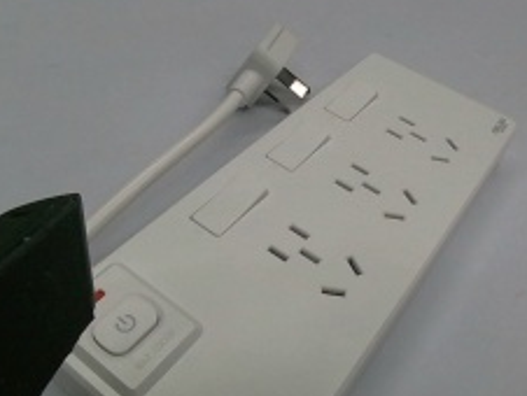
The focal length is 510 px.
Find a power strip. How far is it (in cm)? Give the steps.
Position in the image: (257, 287)
Opposite edges: (183, 198), (384, 329)
Size in the image = sqrt((384 - 183)**2 + (329 - 198)**2) = 240 px
Real size ~ 8.5 cm
Distance from the camera = focal length * real size / size in the image = 510 * 8.5 / 240 = 18.1 cm
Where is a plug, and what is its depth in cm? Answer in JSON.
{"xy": [264, 71], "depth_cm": 24.3}
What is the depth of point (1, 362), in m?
0.066
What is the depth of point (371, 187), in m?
0.204
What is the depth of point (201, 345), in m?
0.150
